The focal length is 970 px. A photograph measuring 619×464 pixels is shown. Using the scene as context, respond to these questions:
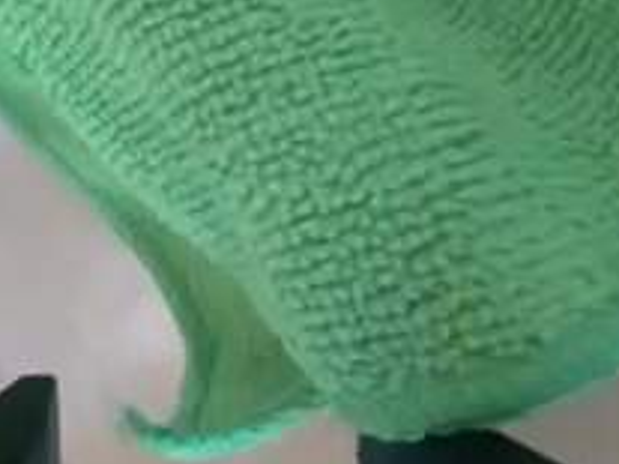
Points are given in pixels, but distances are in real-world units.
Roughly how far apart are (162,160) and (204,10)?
16 mm

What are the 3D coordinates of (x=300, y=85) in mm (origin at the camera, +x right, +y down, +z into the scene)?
(-1, -15, 98)

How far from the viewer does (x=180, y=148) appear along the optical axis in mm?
101

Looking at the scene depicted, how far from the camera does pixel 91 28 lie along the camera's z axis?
102 mm

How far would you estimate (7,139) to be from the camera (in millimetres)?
217

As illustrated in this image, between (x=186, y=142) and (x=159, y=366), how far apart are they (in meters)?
0.11

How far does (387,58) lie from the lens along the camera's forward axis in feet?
0.33

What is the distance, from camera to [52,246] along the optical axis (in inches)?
8.50

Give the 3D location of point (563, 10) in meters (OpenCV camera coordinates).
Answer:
(0.027, -0.025, 0.115)

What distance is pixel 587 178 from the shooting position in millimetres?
108

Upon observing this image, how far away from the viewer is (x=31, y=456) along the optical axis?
0.08 metres

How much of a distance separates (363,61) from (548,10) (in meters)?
0.03

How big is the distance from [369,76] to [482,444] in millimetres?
37

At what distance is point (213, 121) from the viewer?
0.10 metres

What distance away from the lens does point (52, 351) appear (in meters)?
0.23

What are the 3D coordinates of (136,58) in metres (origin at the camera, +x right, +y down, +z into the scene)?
(-0.019, -0.018, 0.101)
